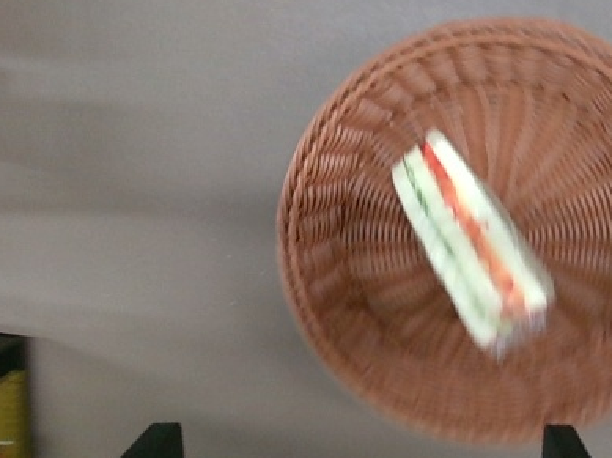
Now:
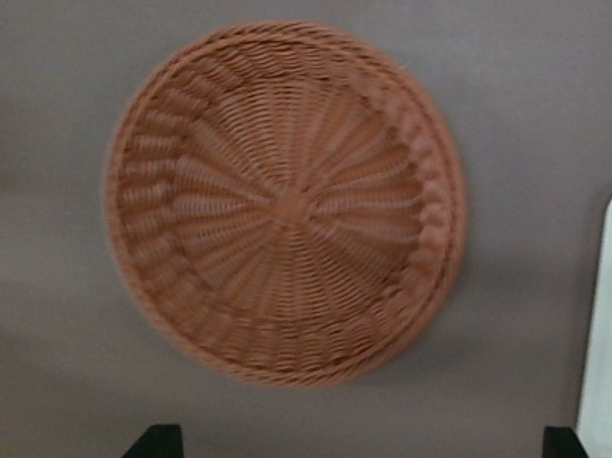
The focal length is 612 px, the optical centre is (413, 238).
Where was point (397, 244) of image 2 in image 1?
[611, 277]
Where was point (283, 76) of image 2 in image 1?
[489, 83]
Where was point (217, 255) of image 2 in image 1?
[396, 290]
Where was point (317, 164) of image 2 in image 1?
[523, 186]
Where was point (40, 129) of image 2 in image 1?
[183, 143]
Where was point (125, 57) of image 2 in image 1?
[287, 57]
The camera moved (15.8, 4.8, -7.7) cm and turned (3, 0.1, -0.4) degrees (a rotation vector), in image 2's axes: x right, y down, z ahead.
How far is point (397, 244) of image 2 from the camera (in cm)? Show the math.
In image 1: (611, 277)
Lens distortion: small
Corrected for the turn = (611, 277) rotated by (-3, -0.1, 0.4) degrees = (610, 311)
Shift in x = 610 − 397 = 213 px
Pixels from centre = 610 − 413 = 197 px
Depth = (focal length × move right − pixels from centre × move ahead) / shift = (612 × 15.8 − 197 × (-7.7)) / 213 = (9669.6 − (-1516.9)) / 213 = 11186.5 / 213 = 52.5 cm
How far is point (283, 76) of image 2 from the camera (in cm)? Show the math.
In image 1: (489, 83)
Lens distortion: small
Corrected for the turn = (489, 83) rotated by (-3, -0.1, 0.4) degrees = (488, 117)
Shift in x = 488 − 283 = 205 px
Pixels from centre = 488 − 413 = 75 px
Depth = (focal length × move right − pixels from centre × move ahead) / shift = (612 × 15.8 − 75 × (-7.7)) / 205 = (9669.6 − (-577.5)) / 205 = 10247.1 / 205 = 50.0 cm
